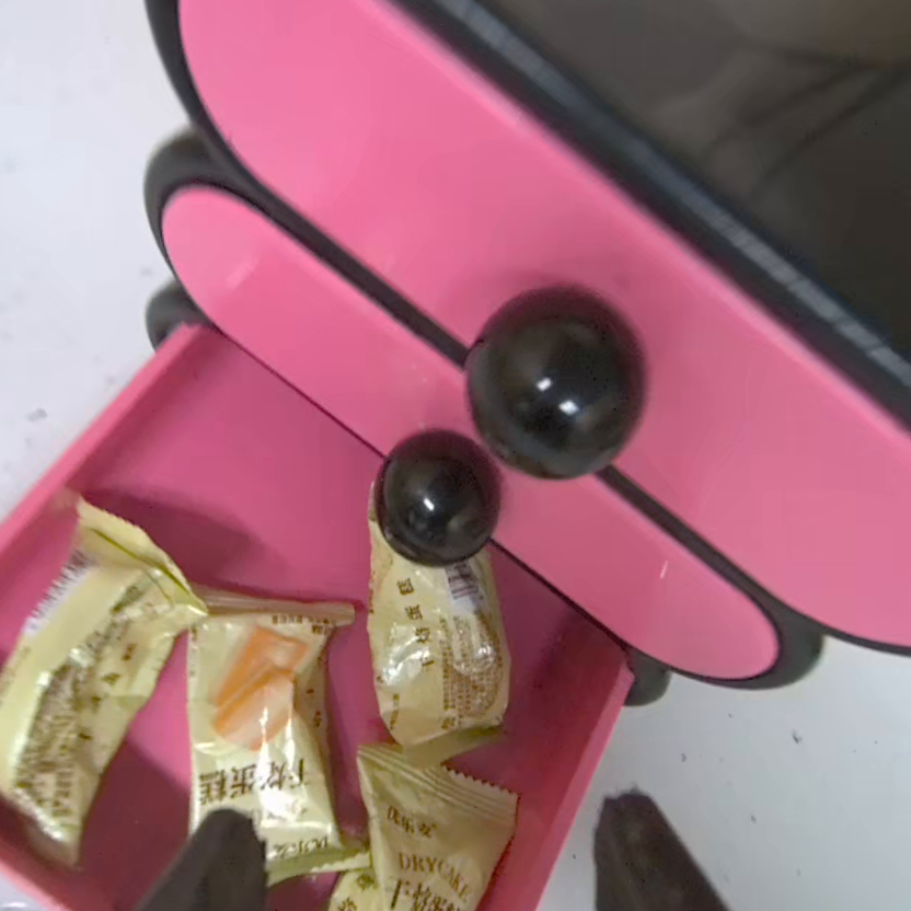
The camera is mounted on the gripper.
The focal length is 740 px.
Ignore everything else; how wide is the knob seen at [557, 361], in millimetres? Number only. 28
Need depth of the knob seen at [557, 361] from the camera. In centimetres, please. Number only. 11.6
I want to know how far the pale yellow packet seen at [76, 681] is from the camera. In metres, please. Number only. 0.189
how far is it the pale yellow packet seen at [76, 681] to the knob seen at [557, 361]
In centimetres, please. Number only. 14.9
